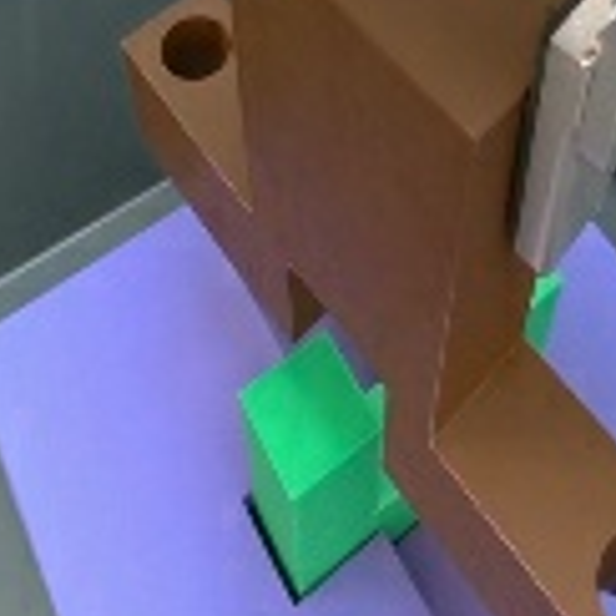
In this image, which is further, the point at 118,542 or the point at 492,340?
the point at 118,542

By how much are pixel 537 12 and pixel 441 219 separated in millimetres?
28

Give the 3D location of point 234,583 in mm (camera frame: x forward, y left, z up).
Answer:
(260, 23, -66)

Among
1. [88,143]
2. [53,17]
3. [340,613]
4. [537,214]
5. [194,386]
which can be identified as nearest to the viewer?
[537,214]

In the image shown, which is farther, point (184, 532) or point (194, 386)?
point (194, 386)

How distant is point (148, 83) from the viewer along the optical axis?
0.205 metres

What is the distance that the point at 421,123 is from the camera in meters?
0.112

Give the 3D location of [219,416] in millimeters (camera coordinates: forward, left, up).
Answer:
(286, 31, -29)

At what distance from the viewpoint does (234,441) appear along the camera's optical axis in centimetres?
28.2

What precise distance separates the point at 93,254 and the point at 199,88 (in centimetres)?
19.5

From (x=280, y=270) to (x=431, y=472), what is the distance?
4.9 cm

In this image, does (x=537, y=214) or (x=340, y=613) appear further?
(x=340, y=613)

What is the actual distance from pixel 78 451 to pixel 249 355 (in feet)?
0.211

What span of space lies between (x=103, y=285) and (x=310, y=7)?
0.206 m

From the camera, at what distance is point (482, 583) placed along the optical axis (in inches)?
6.57

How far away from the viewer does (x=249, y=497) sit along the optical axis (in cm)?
27.6

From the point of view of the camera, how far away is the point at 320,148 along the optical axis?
0.141m

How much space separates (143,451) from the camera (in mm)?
280

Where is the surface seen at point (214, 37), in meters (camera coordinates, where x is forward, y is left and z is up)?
(0.221, 0.026, 0.057)

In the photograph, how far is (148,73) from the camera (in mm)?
206

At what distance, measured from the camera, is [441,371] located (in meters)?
0.142

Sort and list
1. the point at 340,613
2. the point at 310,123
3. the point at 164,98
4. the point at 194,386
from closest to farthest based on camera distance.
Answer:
the point at 310,123, the point at 164,98, the point at 340,613, the point at 194,386
